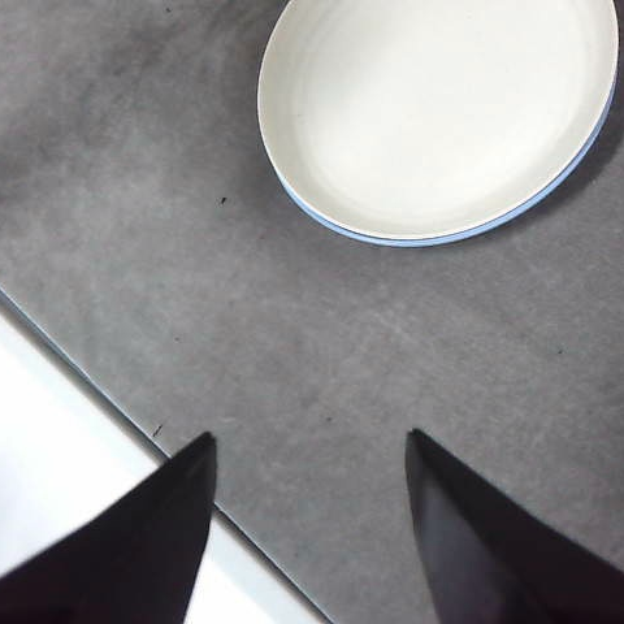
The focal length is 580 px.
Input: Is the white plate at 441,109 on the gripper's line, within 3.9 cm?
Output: No
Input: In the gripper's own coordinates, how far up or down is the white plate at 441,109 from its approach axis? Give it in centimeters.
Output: up: 5.7
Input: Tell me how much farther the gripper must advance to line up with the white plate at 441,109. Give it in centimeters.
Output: 26.5
